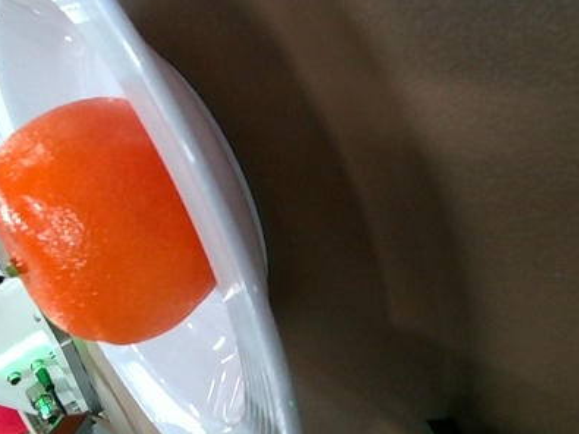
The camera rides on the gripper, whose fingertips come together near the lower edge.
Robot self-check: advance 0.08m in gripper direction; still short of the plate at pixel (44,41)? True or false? false
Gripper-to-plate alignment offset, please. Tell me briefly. 0.078m to the left and 0.115m up.
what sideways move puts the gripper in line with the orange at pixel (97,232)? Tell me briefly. Roughly 0.040m to the left for the orange at pixel (97,232).
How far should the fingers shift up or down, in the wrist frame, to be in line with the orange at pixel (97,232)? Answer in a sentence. The orange at pixel (97,232) is 0.057m up.
